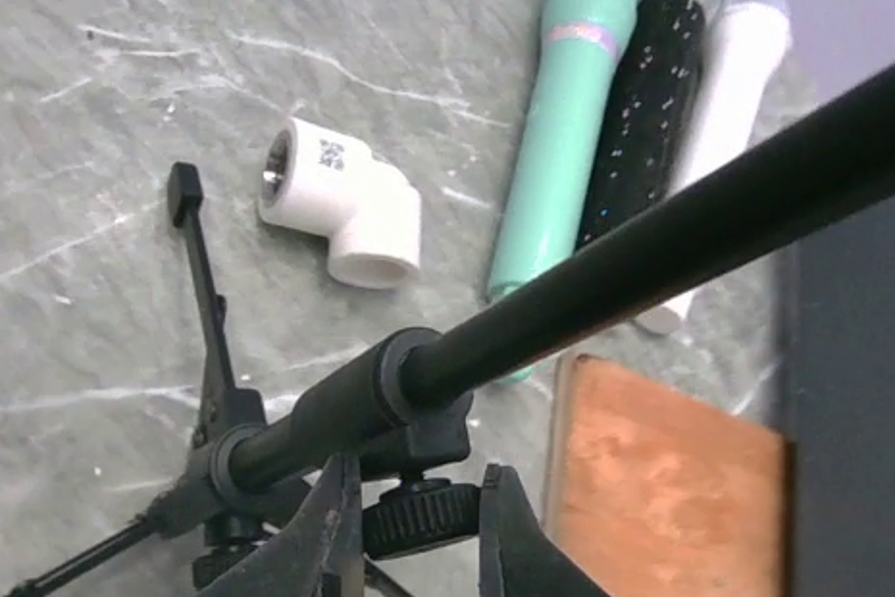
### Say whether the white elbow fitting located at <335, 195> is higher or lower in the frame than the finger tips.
Higher.

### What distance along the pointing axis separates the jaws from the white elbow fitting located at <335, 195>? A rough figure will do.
Approximately 0.15m.

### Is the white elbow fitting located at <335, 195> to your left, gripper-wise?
Yes

